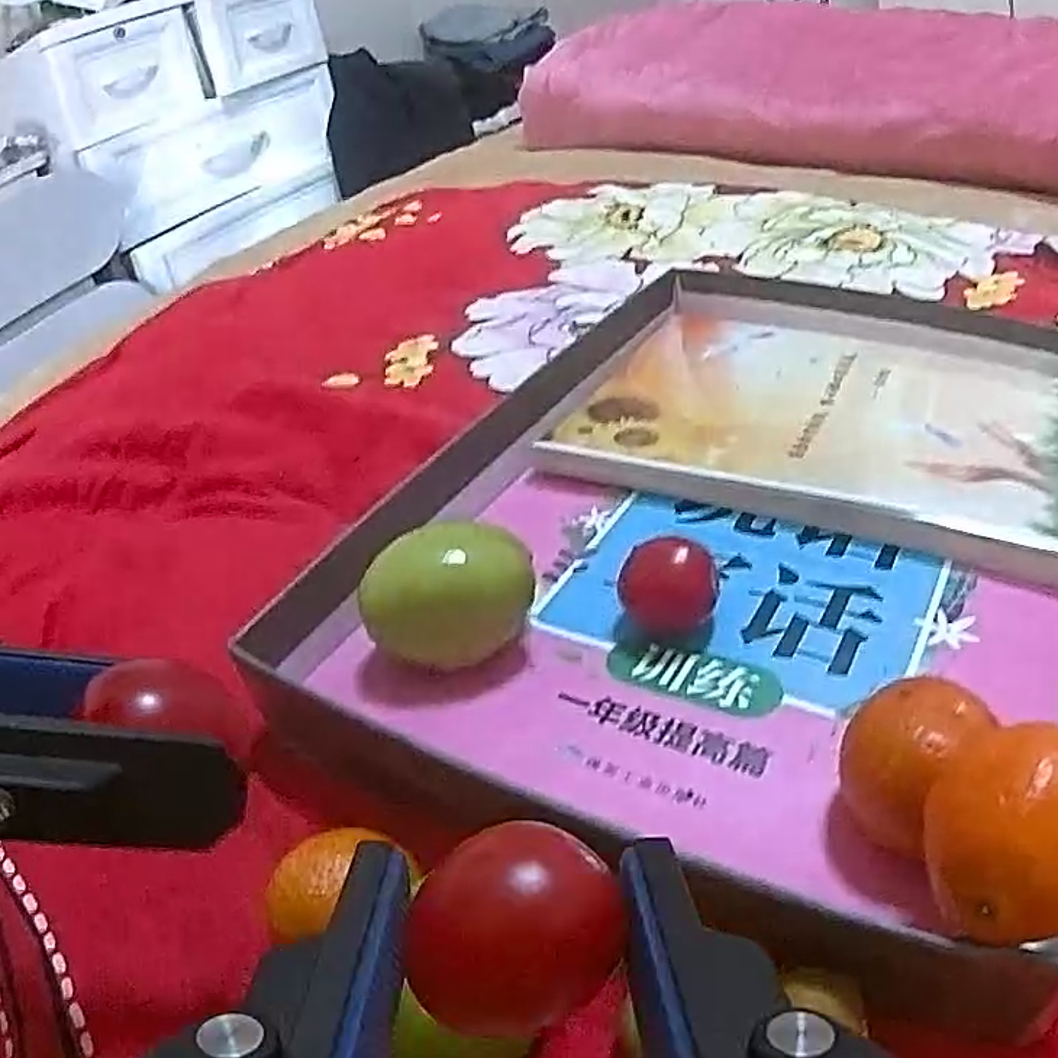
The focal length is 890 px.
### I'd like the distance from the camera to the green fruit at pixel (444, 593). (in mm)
Approximately 238 millimetres.

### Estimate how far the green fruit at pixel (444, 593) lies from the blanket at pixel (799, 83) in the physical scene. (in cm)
Somewhere around 69 centimetres.

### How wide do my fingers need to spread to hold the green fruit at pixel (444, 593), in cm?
5 centimetres, roughly.

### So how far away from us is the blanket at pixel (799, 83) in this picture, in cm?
Looks like 65 centimetres.

